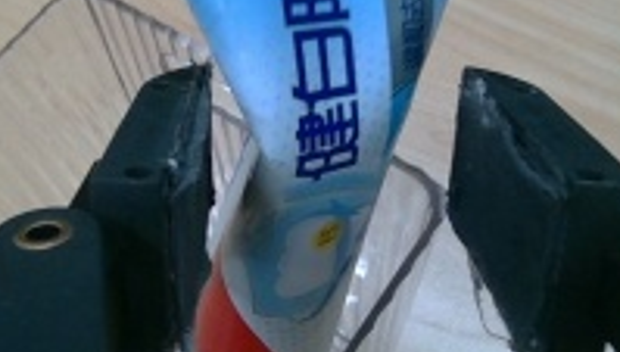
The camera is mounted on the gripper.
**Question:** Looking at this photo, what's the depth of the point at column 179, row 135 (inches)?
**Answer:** 3.3

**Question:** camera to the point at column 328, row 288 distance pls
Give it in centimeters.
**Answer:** 10.3

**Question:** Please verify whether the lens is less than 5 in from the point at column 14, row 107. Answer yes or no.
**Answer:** No.

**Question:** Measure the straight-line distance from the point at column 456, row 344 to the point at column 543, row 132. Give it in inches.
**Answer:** 6.3

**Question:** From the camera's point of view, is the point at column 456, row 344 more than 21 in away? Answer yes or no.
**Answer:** No.

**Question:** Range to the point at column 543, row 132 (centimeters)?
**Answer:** 8.4

